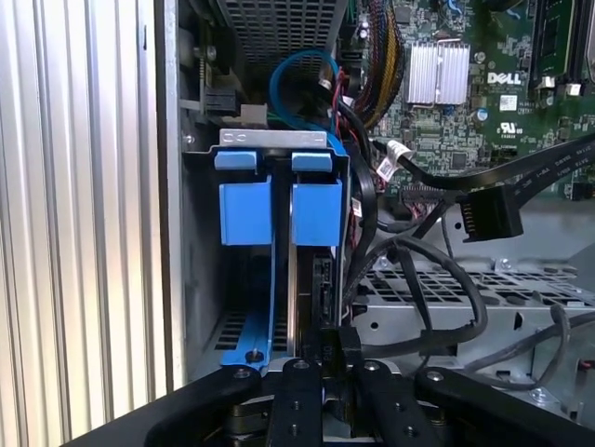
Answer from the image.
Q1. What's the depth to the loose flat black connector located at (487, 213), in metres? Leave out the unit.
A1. 0.098

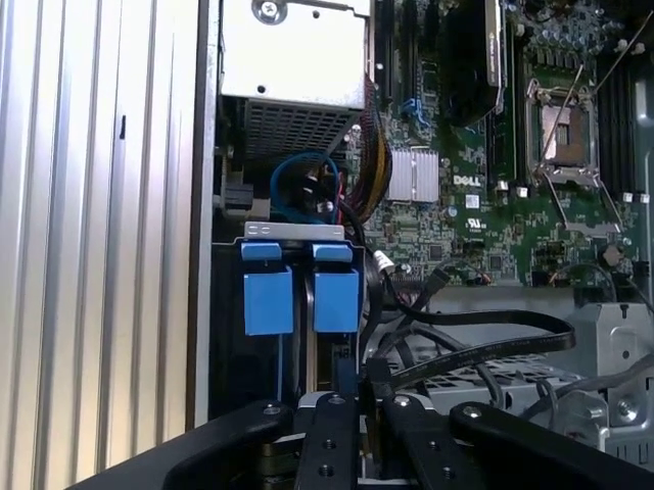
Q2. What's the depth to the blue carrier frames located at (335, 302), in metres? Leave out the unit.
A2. 0.178

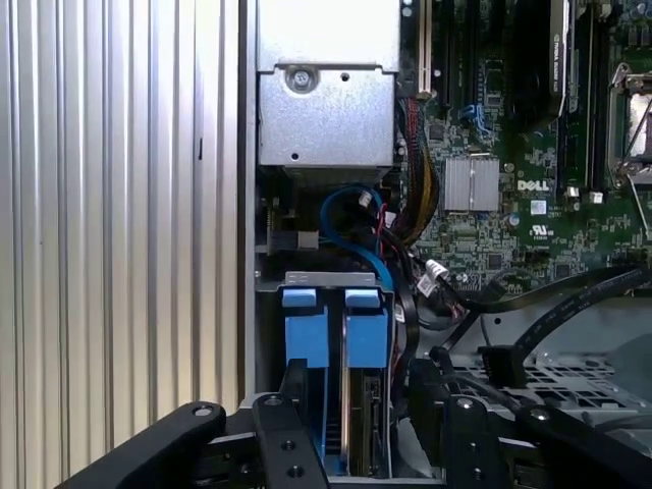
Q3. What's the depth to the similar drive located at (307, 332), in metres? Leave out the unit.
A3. 0.198

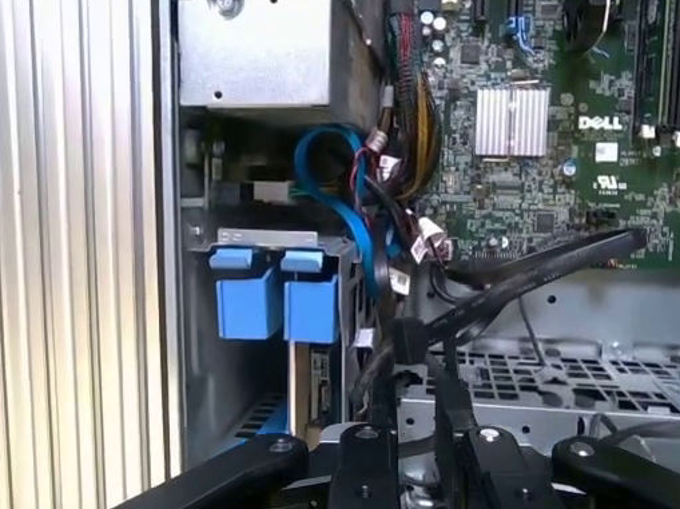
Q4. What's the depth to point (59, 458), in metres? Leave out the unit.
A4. 0.448

